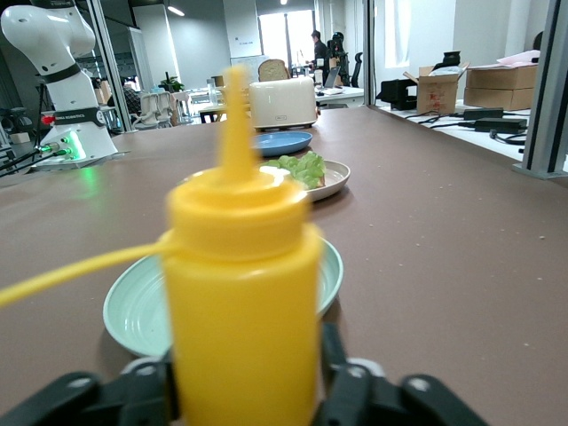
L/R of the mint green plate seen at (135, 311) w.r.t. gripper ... left
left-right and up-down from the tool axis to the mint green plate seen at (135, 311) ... left by 112 mm, then down by 33 mm
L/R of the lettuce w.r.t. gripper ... right
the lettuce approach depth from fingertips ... 394 mm
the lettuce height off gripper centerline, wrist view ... up by 87 mm
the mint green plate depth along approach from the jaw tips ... 114 mm
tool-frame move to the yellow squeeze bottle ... left by 1 mm, then up by 54 mm, then back by 68 mm
